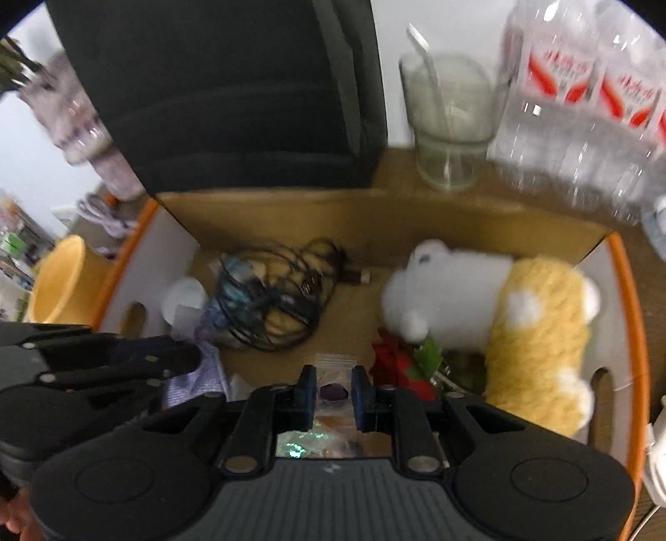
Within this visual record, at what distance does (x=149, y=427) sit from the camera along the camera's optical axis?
0.065 metres

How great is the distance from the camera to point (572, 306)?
0.108 meters

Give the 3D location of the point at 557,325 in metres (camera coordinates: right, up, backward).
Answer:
(0.097, -0.011, -0.109)

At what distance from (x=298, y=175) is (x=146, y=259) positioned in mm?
134

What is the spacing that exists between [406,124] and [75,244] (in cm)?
33.5

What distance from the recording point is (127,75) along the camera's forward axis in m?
0.155

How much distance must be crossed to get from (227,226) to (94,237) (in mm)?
267

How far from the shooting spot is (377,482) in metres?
0.051

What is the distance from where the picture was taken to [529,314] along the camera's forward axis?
0.117 metres

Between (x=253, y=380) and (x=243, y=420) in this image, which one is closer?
(x=243, y=420)

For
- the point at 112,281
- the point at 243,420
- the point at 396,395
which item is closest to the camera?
the point at 243,420

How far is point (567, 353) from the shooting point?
106mm

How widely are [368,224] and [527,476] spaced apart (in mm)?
165

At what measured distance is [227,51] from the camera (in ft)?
0.440

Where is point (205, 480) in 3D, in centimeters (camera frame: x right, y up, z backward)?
(-2.5, -3.4, -4.8)

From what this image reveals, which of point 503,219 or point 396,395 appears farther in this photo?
point 503,219

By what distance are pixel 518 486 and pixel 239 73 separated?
0.227m

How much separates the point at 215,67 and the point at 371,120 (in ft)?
0.397

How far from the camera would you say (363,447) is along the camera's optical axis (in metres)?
0.164

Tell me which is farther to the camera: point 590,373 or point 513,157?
point 513,157

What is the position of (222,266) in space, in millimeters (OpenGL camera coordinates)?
(-84, 25, -222)

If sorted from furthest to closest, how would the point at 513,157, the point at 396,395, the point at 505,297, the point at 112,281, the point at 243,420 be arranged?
the point at 513,157, the point at 112,281, the point at 505,297, the point at 396,395, the point at 243,420

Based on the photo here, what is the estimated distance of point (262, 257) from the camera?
0.228 meters
